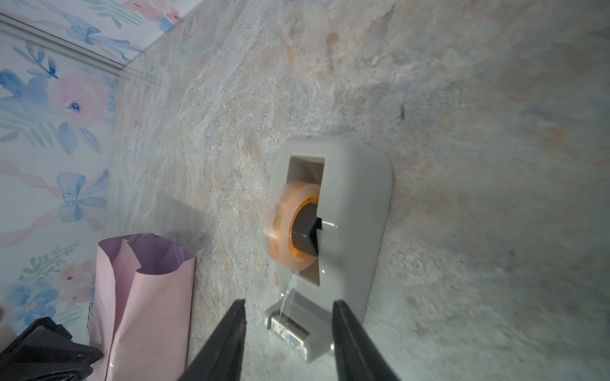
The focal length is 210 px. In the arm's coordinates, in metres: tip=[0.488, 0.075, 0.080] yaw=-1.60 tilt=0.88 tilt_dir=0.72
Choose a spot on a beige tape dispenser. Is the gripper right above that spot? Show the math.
Beige tape dispenser: at (349, 204)
Where the gripper would land: (286, 312)
Offset right in the picture ~ 0.024 m
Offset up in the picture ~ 0.045 m
Picture right, in the arm's axes = (cos(yaw), sin(yaw)) = (cos(-1.60), sin(-1.60)) = (-0.029, -1.000)
Picture up, in the arm's axes = (-sin(yaw), cos(yaw)) = (1.000, -0.029)
Move = offset right * picture right + offset up * picture up = 0.024 * (-0.029, -1.000) + 0.045 * (1.000, -0.029) = (0.044, -0.025) m
New position = tip + move = (0.488, 0.075) + (0.044, -0.025) = (0.532, 0.050) m
Length of the move = sqrt(0.044**2 + (-0.025)**2) = 0.051 m
Lined up (within 0.02 m)? 0.051 >= 0.02, so no
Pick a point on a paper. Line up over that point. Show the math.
Paper: at (145, 297)
Where the gripper would land: (286, 312)
Offset right in the picture ~ -0.202 m
Offset up in the picture ~ -0.037 m, ignoring height (the point only appears above the landing spot because of the viewpoint)
Picture right, in the arm's axes = (cos(yaw), sin(yaw)) = (cos(-1.60), sin(-1.60)) = (-0.029, -1.000)
Picture up, in the arm's axes = (-sin(yaw), cos(yaw)) = (1.000, -0.029)
Move = offset right * picture right + offset up * picture up = -0.202 * (-0.029, -1.000) + (-0.037) * (1.000, -0.029) = (-0.031, 0.203) m
New position = tip + move = (0.488, 0.075) + (-0.031, 0.203) = (0.457, 0.278) m
Length of the move = sqrt((-0.031)**2 + 0.203**2) = 0.205 m
Already lined up (within 0.02 m)? 0.205 >= 0.02, so no
